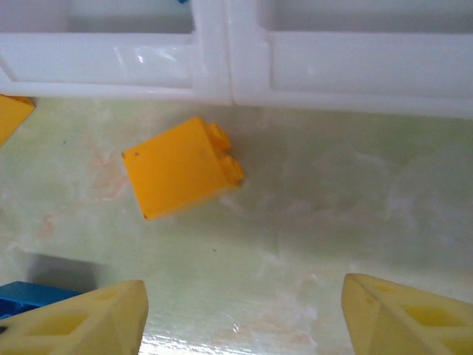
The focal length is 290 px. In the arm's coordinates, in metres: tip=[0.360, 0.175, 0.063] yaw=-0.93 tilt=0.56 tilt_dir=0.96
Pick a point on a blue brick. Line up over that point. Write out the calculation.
Blue brick: pixel (30, 296)
Where the gripper would land: (263, 261)
Error right in the image ≈ -0.116 m
Error up in the image ≈ -0.016 m
Image right, in the arm's axes = (cos(yaw), sin(yaw)) = (cos(-0.93), sin(-0.93)) = (0.598, -0.802)
Image up, in the arm's axes = (-sin(yaw), cos(yaw)) = (0.802, 0.598)
Move = error right × image right + error up × image up = -0.116 × (0.598, -0.802) + (-0.016) × (0.802, 0.598) = (-0.082, 0.083) m
Target = tip + move = (0.360, 0.175) + (-0.082, 0.083) = (0.278, 0.258) m
Length of the move = √((-0.082)² + 0.083²) = 0.117 m
Lined up already (within 0.02 m)? 0.117 ≥ 0.02, so no
